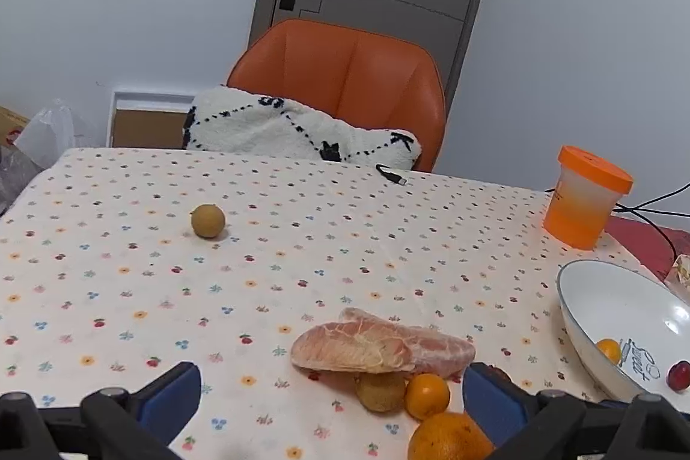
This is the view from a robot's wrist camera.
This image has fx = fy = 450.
From the camera's view, which side of the orange-lidded jar should you push, right or left, to slide it away from the brown fruit near (x=380, y=392)?
[A] left
[B] right
[A] left
If the camera moved only as far as the orange-lidded jar is away, would it still fall short of the brown fruit near (x=380, y=392)?
[A] no
[B] yes
[A] no
After a horizontal flip of the picture, would the orange-lidded jar sit further to the left or right than the brown fruit near (x=380, y=392)?
[A] left
[B] right
[A] left
Would shoving the small yellow fruit near (x=206, y=216) rightward bring it closer to the middle of the picture?
[A] yes
[B] no
[A] yes
With fake shallow focus locked on the nearest part of the scene, which of the orange-lidded jar or the brown fruit near (x=380, y=392) would look softer?
[A] the brown fruit
[B] the orange-lidded jar
[B] the orange-lidded jar
